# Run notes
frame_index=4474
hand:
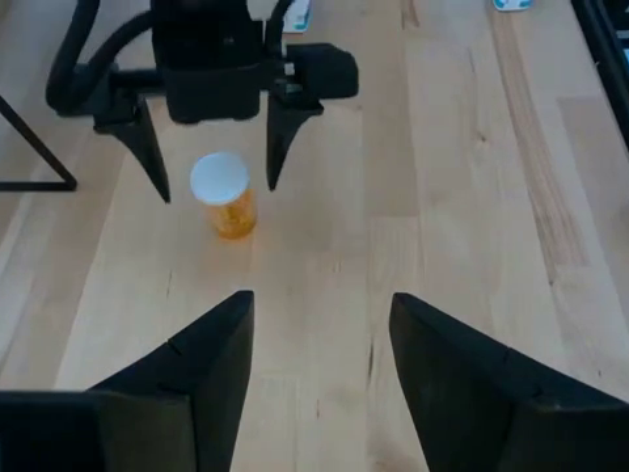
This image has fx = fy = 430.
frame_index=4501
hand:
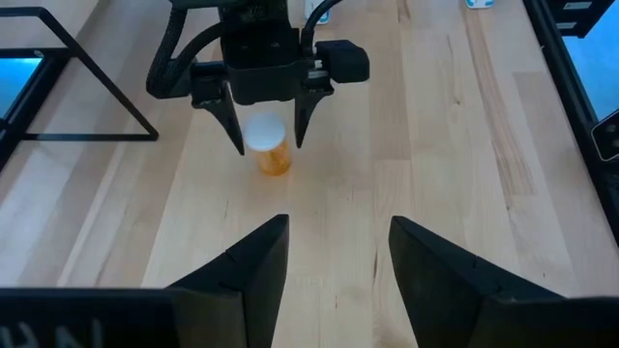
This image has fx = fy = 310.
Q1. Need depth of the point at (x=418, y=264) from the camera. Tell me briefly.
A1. I'd say 8.1 cm.

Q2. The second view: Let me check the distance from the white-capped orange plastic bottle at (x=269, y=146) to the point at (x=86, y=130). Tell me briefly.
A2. It's about 29.6 cm.

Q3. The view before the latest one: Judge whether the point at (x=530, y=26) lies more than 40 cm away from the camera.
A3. Yes

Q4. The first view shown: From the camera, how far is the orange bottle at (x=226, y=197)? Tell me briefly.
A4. 30.9 cm from the camera.

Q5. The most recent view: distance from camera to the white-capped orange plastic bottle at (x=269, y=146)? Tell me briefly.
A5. About 31.2 cm.

